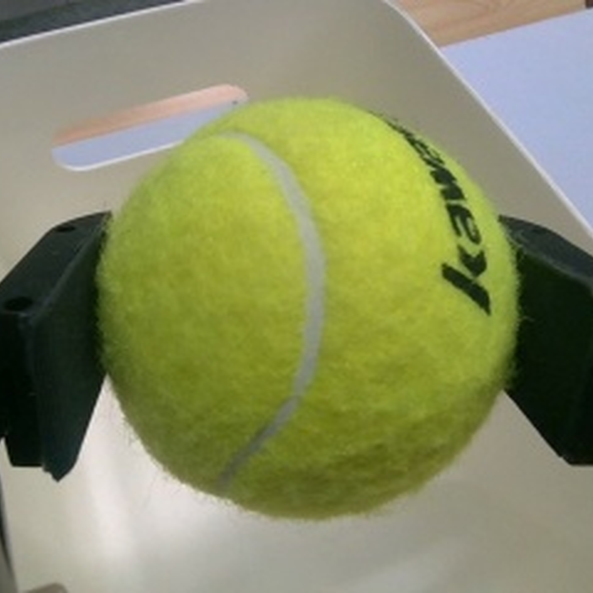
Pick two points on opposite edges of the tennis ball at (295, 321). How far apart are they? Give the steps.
True span: about 6.8 cm
Edges: (158, 459), (453, 164)
Span in the image = sqrt((453 - 158)^2 + (459 - 164)^2) = 417 px
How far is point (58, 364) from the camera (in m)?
0.081
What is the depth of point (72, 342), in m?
0.086
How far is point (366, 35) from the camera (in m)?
0.193
